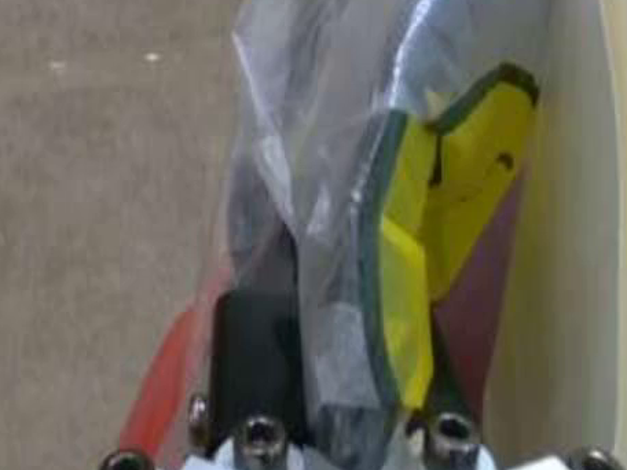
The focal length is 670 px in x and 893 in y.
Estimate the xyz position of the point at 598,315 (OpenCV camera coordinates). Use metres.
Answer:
(0.057, 0.012, 0.140)

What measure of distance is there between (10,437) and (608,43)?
17.96 inches

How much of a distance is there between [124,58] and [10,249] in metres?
0.216

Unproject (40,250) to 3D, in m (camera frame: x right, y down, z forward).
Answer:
(-0.231, 0.010, 0.549)

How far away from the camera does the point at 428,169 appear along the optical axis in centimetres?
13.7

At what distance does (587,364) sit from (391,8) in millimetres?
67

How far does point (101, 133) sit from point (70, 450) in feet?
0.802

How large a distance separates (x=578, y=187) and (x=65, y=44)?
62.1 centimetres

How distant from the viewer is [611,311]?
138 mm

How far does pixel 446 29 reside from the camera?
0.443 ft

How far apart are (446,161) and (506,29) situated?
0.079 feet

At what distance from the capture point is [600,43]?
0.141 meters

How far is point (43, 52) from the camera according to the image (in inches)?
25.68

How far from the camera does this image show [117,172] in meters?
0.617

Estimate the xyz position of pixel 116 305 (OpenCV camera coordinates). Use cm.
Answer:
(-16.7, 4.5, 55.1)

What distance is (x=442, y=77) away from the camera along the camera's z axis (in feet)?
0.446

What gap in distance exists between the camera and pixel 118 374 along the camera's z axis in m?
0.523

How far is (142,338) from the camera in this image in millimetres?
545
